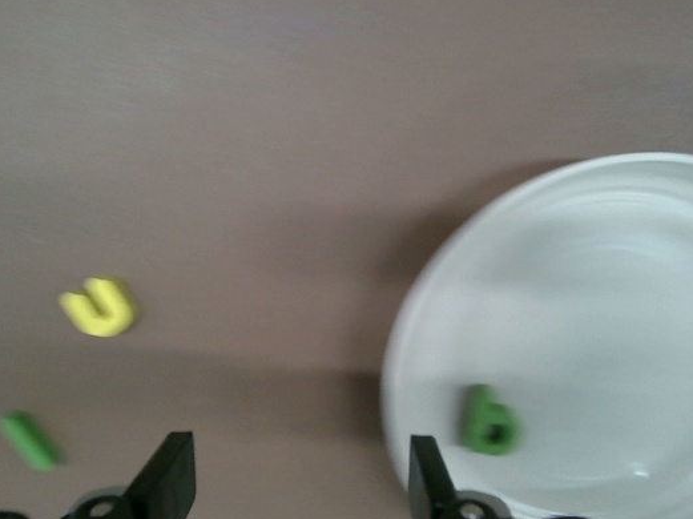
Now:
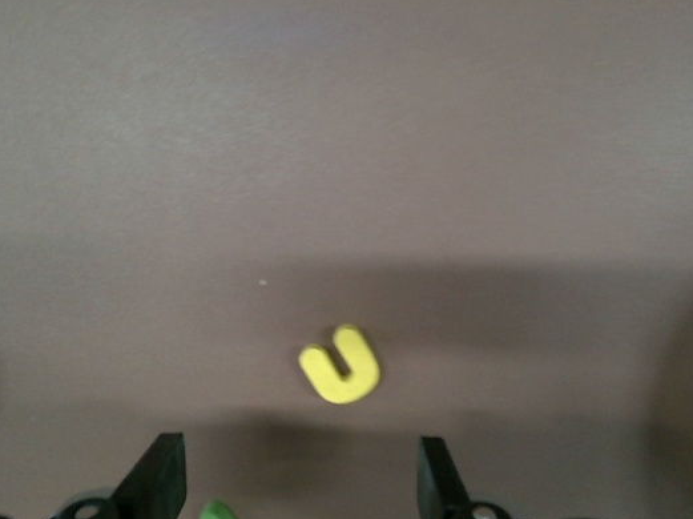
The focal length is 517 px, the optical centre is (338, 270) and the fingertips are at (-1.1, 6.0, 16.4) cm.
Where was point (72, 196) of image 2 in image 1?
out of view
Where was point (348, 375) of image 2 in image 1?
[107, 315]
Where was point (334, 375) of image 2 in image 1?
[93, 315]
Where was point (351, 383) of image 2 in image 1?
[111, 321]
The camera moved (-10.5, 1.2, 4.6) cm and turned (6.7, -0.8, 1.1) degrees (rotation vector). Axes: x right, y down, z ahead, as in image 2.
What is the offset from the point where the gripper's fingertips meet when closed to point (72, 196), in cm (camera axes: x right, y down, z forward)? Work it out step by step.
Same point in image 1: out of view, so can't triangulate
Depth by eye ≈ 18.6 cm
Right of the camera = (x − centre x) × depth / focal length = (72 − 338) × 18.6 / 517 = -9.6 cm
Down from the camera = (y − centre y) × depth / focal length = (196 − 270) × 18.6 / 517 = -2.7 cm
From the fingertips = (right, down, depth) − fingertips = (-9.6, -2.7, 18.6) − (-1.1, 6.0, 16.4) = (-8.5, -8.7, 2.2) cm
Would the fingertips close on that exact spot? no
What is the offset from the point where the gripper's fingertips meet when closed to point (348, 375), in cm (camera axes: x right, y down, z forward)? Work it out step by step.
Same point in image 1: (107, 315)
Lens distortion: small
Corrected for the turn = (107, 315) rotated by (-6.7, 0.8, -1.1) degrees = (113, 381)
Disparity in x = 113 − 348 = -235 px
Pixels from centre = 113 − 338 = -225 px
Depth = (focal length × move right − pixels from centre × move ahead) / disparity = (517 × (-10.5) − (-225) × 4.6) / (-235) = (-5428.5 − (-1035)) / (-235) = -4393.5 / (-235) = 18.7 cm
Right of the camera = (x − centre x) × depth / focal length = (348 − 338) × 18.7 / 517 = 0.4 cm
Down from the camera = (y − centre y) × depth / focal length = (375 − 270) × 18.7 / 517 = 3.8 cm
From the fingertips = (right, down, depth) − fingertips = (0.4, 3.8, 18.7) − (-1.1, 6.0, 16.4) = (1.5, -2.2, 2.3) cm
Would the fingertips close on that exact spot? no
